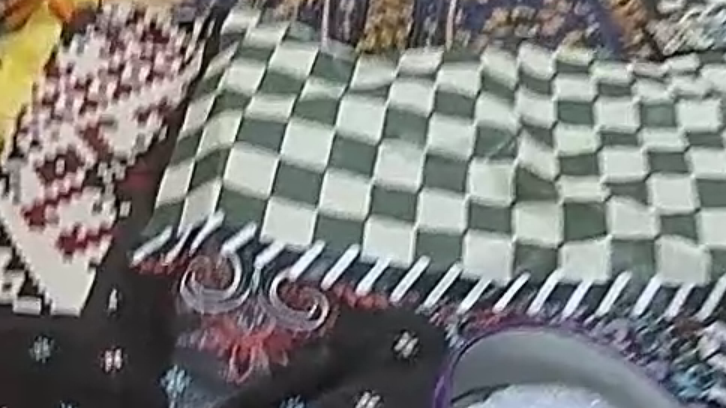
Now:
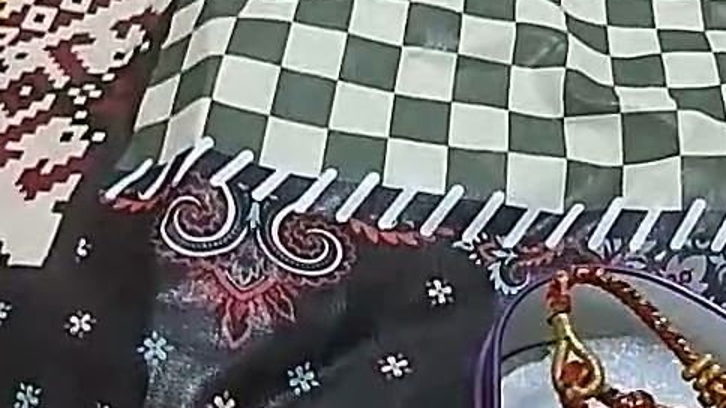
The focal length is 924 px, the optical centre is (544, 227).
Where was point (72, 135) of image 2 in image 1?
[102, 206]
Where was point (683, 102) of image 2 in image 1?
[614, 192]
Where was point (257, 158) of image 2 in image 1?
[259, 232]
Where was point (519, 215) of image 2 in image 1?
[473, 284]
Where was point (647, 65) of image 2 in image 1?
[586, 160]
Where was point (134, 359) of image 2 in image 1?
[156, 389]
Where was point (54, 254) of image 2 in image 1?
[90, 304]
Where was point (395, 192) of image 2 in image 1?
[371, 263]
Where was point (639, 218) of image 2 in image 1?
[572, 288]
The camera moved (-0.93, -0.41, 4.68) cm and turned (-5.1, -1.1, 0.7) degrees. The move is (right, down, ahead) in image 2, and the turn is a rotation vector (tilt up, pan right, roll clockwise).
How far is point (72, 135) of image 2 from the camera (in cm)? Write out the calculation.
Match in image 1: (102, 206)
Lens distortion: too large to triangulate
Depth by eye ≈ 21.4 cm
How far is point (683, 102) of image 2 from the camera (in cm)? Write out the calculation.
Match in image 1: (614, 192)
Lens distortion: small
With the camera's turn undone = (614, 192) rotated by (5.1, 1.1, -0.7) degrees = (632, 108)
Shift in x = 632 - 683 = -51 px
Pixels from centre = 632 - 544 = 88 px
Depth = (focal length · move right - pixels from centre · move ahead) / shift = (924 · (-0.93) - 88 · 4.68) / (-51) = (-859.32 - 411.84) / (-51) = -1271.16 / (-51) = 24.9 cm
